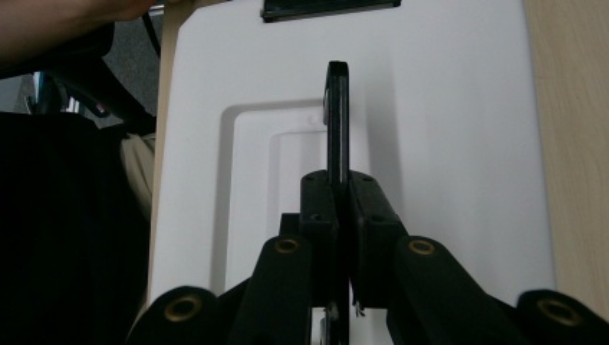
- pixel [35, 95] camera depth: 116.2 centimetres.
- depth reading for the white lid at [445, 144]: 12.0 centimetres.
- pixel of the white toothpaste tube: Can't see any white toothpaste tube.
